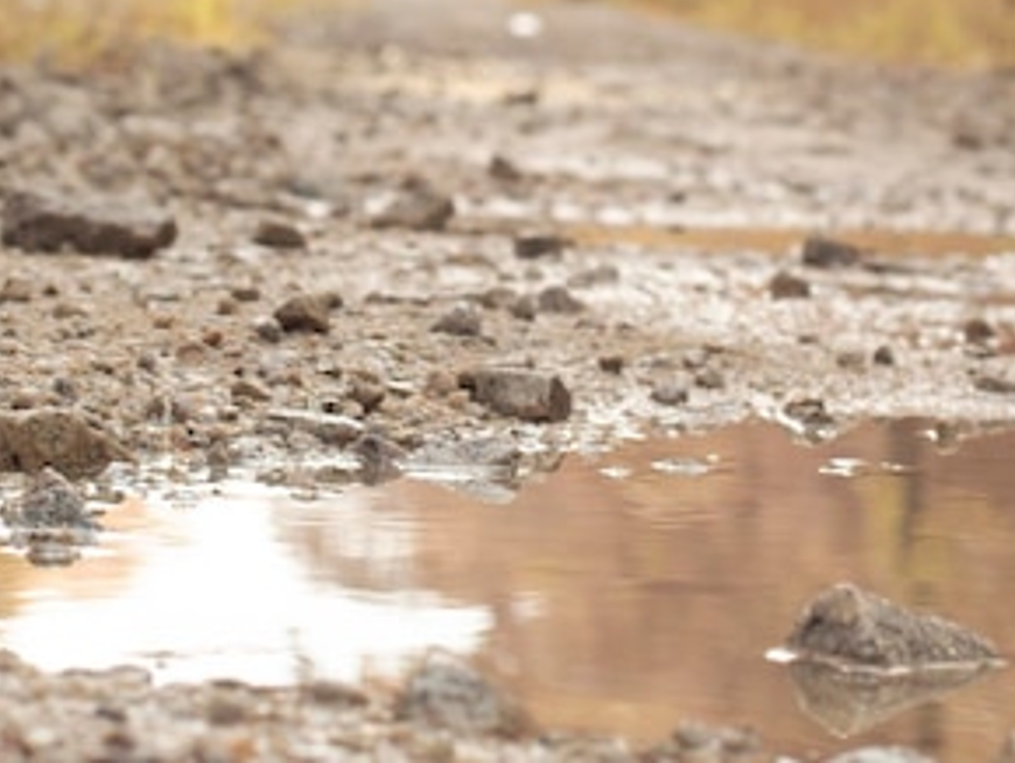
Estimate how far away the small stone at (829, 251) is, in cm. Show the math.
Opposite edges: (799, 250), (866, 254)
Actual size ~ 12.4 cm
Size in pixels = sqrt((866 - 799)**2 + (254 - 250)**2) = 67 px
Focal length ~ 2920 px
Distance from the camera = focal length * actual size / size in pixels = 2920 * 12.4 / 67 = 540.4 cm
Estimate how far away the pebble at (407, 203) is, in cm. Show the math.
Opposite edges: (371, 211), (455, 215)
Actual size ~ 16.4 cm
Size in pixels = sqrt((455 - 371)**2 + (215 - 211)**2) = 84 px
Distance from the camera = focal length * actual size / size in pixels = 2920 * 16.4 / 84 = 570.1 cm
